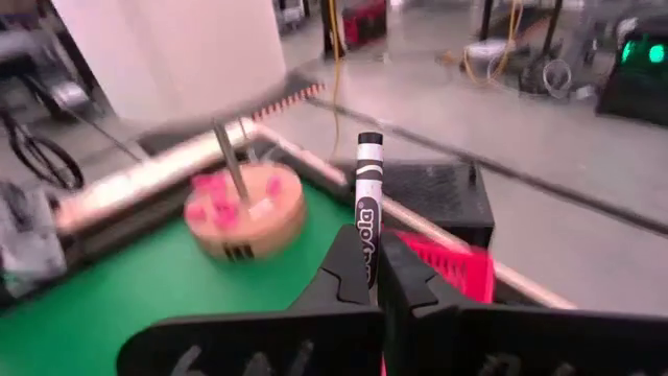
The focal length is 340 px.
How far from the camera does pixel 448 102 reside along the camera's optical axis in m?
2.382

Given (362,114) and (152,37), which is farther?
(362,114)

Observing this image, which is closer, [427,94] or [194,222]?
[194,222]

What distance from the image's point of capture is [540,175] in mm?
1649

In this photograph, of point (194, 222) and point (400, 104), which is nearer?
point (194, 222)

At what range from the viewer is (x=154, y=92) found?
0.237 meters

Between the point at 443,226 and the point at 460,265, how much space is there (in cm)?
48.4

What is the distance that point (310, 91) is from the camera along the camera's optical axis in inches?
103.47

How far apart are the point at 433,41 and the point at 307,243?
357.1 centimetres

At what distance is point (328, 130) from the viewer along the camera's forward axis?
2.189 m

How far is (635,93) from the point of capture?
72.26 inches

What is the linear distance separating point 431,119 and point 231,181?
6.555 feet

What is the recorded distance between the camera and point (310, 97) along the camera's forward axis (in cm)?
263.0

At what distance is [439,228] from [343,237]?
0.703 m

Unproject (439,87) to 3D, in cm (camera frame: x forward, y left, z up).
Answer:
(260.1, -80.5, 78.1)

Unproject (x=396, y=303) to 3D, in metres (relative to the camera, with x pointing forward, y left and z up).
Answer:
(0.075, -0.013, -0.025)

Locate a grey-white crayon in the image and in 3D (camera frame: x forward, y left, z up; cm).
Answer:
(367, 198), at (10.5, -1.0, -0.3)

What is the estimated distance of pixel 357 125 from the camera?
219.5 cm
